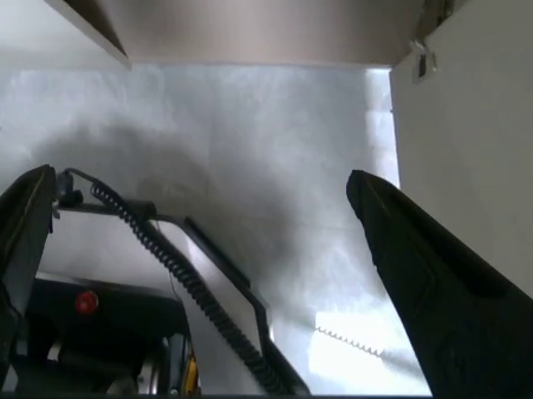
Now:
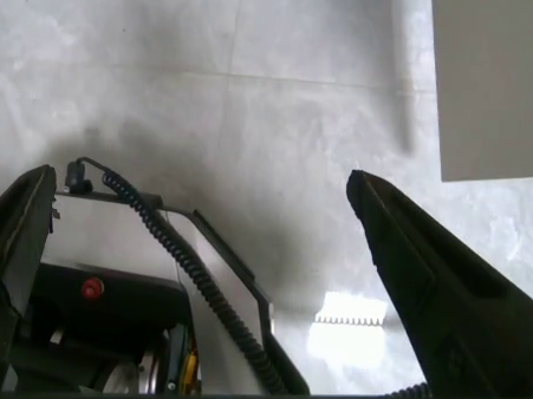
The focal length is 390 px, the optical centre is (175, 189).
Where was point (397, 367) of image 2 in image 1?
out of view
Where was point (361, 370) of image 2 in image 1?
out of view
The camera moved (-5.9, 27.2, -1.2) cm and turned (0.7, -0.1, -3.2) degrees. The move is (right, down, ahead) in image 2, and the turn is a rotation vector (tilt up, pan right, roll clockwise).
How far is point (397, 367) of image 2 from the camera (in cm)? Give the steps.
Same point in image 1: out of view, so can't triangulate
Depth ≈ 66.7 cm
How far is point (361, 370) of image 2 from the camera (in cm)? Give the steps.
Same point in image 1: out of view, so can't triangulate
Depth ≈ 68.7 cm
